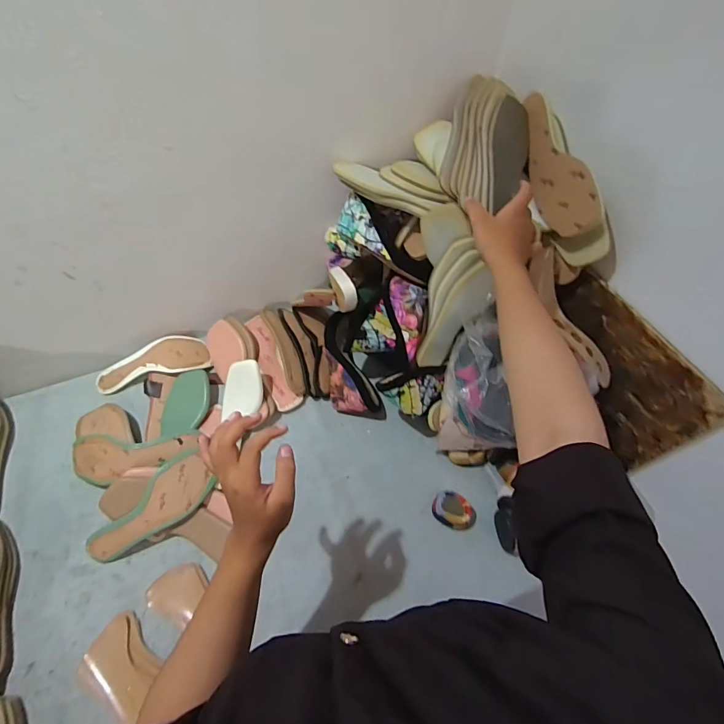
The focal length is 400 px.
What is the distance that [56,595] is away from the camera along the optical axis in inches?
23.64

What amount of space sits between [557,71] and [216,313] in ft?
2.341

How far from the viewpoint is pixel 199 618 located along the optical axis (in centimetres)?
37.7

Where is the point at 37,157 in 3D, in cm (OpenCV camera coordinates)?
(-43.2, -27.2, 52.5)

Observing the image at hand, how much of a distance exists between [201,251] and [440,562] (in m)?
0.649

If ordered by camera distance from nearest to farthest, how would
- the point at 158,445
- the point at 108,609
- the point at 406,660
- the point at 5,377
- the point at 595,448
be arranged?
the point at 406,660 < the point at 595,448 < the point at 108,609 < the point at 158,445 < the point at 5,377

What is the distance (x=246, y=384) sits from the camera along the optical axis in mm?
740

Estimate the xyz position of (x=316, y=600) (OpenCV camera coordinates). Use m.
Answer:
(-0.069, 0.358, 0.594)

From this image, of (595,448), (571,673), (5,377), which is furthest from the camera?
(5,377)

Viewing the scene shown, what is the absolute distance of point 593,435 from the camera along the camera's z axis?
33.2 cm

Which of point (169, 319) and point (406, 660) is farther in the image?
point (169, 319)

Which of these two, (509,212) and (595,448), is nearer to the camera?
(595,448)

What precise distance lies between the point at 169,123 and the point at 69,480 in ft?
2.011

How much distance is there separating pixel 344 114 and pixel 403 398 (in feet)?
1.524

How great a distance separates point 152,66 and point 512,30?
1.673ft

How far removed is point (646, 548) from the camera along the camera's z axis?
269 millimetres

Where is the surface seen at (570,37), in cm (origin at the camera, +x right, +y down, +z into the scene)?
(28.2, -44.0, 53.6)

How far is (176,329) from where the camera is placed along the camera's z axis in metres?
0.803

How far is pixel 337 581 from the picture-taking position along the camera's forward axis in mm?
607

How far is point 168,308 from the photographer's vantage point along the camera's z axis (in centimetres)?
75.6

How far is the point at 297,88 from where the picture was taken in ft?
1.913

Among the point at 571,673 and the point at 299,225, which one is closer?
the point at 571,673

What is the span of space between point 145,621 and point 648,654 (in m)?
0.631
